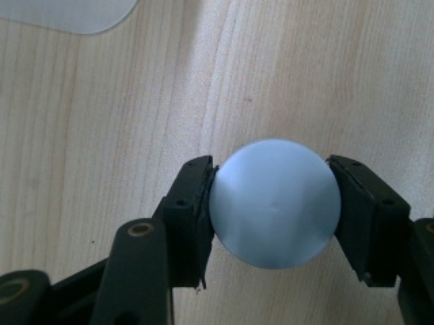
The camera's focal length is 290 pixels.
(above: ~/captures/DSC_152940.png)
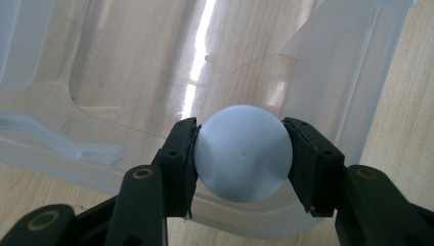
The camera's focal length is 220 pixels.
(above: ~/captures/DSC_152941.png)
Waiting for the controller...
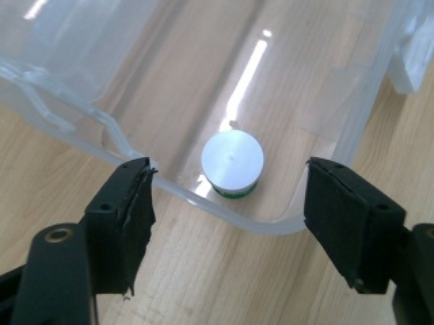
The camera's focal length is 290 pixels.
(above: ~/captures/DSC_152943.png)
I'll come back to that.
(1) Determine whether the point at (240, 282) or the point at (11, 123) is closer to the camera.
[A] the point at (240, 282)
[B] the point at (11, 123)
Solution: [A] the point at (240, 282)
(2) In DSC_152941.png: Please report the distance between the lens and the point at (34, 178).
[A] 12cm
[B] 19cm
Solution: [B] 19cm
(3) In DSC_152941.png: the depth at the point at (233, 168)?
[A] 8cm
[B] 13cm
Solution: [A] 8cm
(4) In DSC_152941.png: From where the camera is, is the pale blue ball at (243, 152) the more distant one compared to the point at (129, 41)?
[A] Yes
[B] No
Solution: [B] No
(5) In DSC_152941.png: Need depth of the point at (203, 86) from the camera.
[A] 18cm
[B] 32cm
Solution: [A] 18cm
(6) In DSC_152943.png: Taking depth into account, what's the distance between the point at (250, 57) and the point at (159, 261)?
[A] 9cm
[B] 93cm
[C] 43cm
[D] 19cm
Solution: [D] 19cm
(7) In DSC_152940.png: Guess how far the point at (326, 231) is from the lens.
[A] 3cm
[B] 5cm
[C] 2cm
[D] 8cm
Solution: [D] 8cm
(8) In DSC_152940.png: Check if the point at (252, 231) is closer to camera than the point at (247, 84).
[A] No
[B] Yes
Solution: [B] Yes
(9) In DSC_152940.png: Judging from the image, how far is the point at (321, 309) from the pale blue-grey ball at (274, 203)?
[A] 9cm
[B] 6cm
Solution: [A] 9cm
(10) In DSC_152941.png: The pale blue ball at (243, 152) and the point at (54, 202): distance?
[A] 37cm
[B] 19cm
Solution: [B] 19cm
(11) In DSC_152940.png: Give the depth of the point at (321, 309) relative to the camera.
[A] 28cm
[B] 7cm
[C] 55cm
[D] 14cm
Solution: [D] 14cm
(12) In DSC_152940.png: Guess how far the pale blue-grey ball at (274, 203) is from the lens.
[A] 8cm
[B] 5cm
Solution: [A] 8cm
